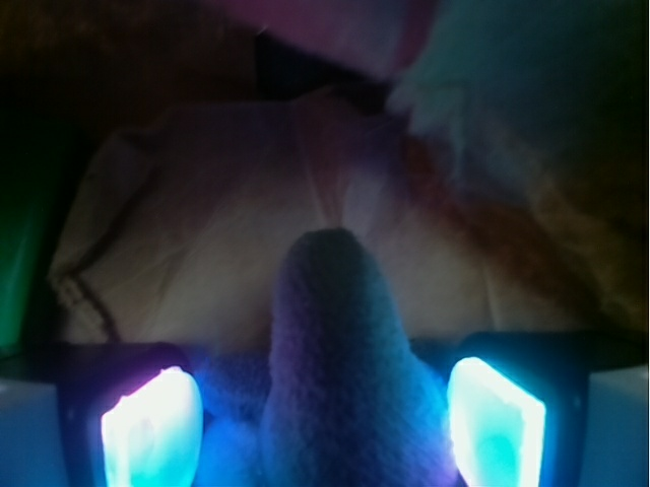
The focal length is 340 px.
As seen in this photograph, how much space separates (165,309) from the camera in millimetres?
67

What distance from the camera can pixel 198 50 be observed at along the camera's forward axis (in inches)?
2.91

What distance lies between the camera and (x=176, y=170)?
67mm

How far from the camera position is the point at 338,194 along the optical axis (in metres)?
0.079

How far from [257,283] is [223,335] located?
1.3cm

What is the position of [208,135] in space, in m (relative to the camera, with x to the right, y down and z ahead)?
(-0.021, -0.024, 0.071)

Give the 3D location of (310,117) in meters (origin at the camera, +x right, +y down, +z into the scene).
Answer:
(0.000, -0.031, 0.077)

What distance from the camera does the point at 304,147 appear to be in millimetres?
77

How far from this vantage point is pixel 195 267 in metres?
0.069

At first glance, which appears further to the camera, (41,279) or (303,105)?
(303,105)

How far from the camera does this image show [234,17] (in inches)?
2.89

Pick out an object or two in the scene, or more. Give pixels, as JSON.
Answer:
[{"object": "gray animal", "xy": [335, 354]}]

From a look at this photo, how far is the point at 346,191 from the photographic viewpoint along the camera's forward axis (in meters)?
0.080

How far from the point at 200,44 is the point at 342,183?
0.149ft

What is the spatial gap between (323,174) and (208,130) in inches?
1.07
